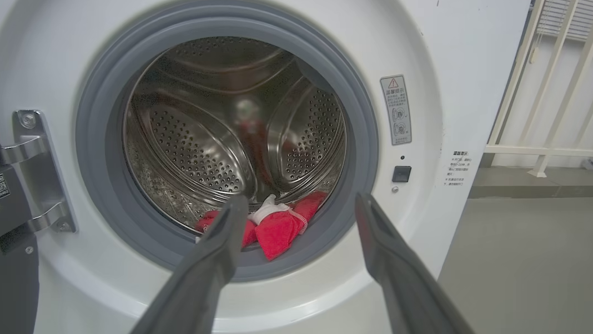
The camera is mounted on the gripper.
Question: Which is the more distant of point (20,168) and point (562,102)?
Answer: Point (562,102), I'd say.

Question: closest to cam between point (321,255) and point (76,150)?
Answer: Point (76,150) is nearer.

Question: Quick one: depth of point (453,131)?
Answer: Approximately 31.9 cm.

Question: Going by depth from the camera, is point (576,323) the nearer one relative to point (441,107)? True or false?
Answer: False.

Question: Point (321,255) is how far from point (76,150)?
Answer: The distance is about 32.7 cm.

Question: Estimate the true distance between point (576,323) and point (453,131).
Answer: About 84.4 cm.

Question: How far is it from point (562,102) over to point (441,107)?
Answer: ~152.5 cm

